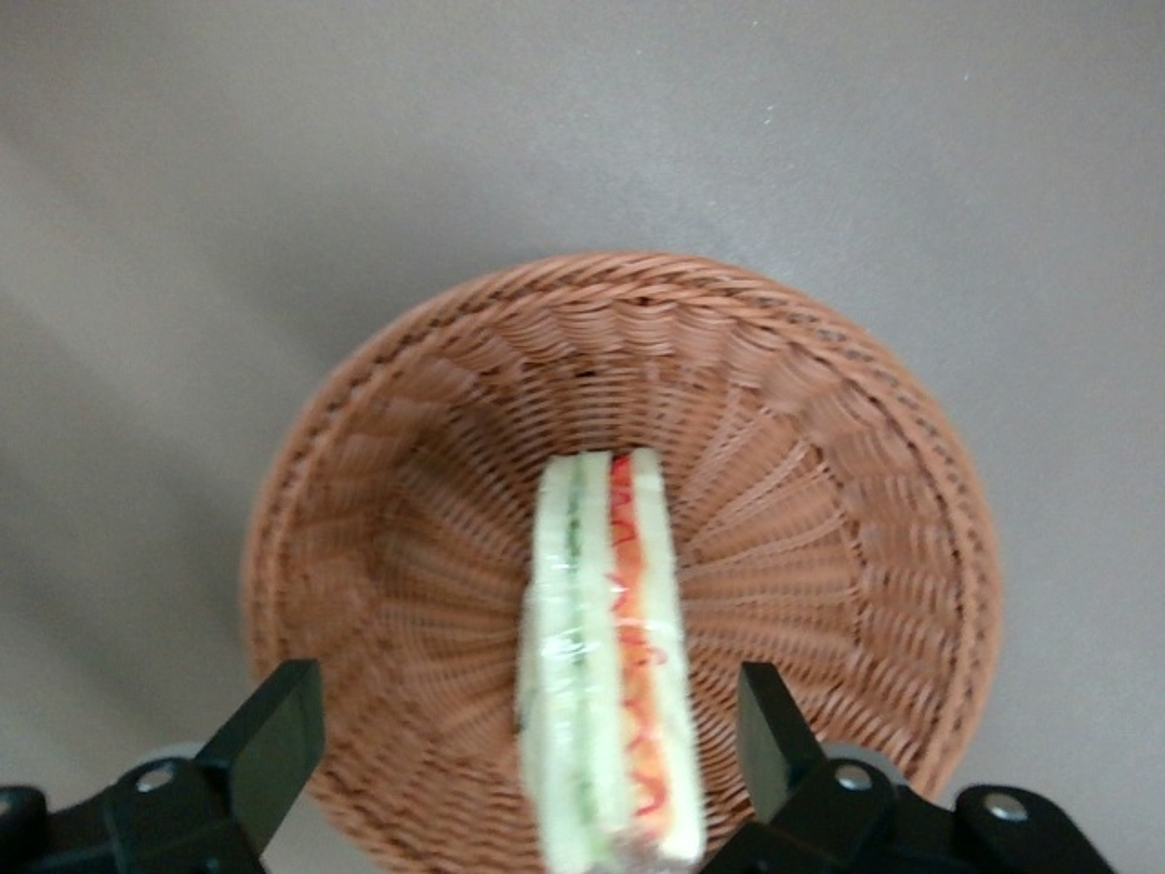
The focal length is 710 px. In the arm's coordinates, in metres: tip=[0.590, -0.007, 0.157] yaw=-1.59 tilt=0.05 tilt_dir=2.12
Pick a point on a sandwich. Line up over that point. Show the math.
Sandwich: at (605, 676)
Spot straight below the gripper: (564, 536)
Gap right in the picture: about 0.015 m
Gap up in the picture: about -0.037 m
Picture right, in the arm's axes = (cos(yaw), sin(yaw)) = (cos(-1.59), sin(-1.59)) = (-0.019, -1.000)
Picture up, in the arm's axes = (-sin(yaw), cos(yaw)) = (1.000, -0.019)
Move = gap right * picture right + gap up * picture up = 0.015 * (-0.019, -1.000) + (-0.037) * (1.000, -0.019) = (-0.037, -0.014) m
Goal = tip + move = (0.590, -0.007) + (-0.037, -0.014) = (0.553, -0.021) m
Length of the move = sqrt((-0.037)^2 + (-0.014)^2) = 0.040 m
Lined up already (within 0.02 m)? 0.040 >= 0.02, so no
